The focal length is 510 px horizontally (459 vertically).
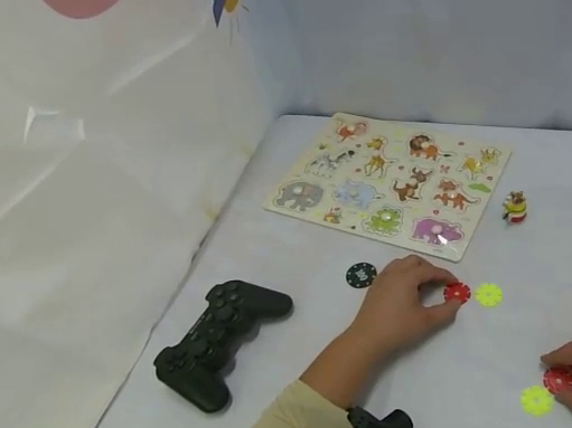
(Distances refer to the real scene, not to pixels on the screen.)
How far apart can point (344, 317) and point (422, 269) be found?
0.124 meters

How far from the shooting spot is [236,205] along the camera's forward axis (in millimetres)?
787

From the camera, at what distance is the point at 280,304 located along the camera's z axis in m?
0.637

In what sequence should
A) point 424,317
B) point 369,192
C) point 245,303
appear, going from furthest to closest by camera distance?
point 369,192, point 245,303, point 424,317

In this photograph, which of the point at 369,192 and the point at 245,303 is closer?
the point at 245,303

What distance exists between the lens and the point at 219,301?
63.5 centimetres

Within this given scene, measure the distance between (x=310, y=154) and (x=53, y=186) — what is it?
362 millimetres

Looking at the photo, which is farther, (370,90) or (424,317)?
(370,90)

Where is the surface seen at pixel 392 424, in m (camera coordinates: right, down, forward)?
(0.099, 0.226, 0.489)

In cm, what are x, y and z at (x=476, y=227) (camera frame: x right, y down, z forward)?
(23.7, 2.1, 62.5)

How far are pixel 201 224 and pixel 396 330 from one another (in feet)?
1.083

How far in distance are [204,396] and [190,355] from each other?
1.94 inches

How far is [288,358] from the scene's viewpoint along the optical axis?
2.019ft

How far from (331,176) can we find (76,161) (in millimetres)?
327

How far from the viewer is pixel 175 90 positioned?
23.49 inches

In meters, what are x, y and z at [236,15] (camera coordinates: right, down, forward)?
(-0.058, -0.275, 0.683)

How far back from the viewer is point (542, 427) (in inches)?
18.23

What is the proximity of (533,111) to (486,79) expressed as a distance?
0.302 feet

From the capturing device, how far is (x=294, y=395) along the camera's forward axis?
1.600 feet

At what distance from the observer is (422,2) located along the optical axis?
625 mm

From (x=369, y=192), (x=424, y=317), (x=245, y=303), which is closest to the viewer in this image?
(x=424, y=317)

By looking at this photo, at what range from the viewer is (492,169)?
2.213 feet
